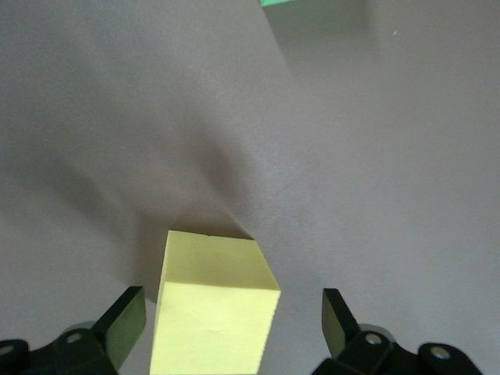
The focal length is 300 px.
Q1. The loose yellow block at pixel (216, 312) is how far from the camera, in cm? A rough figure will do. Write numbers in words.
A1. Sixteen centimetres.

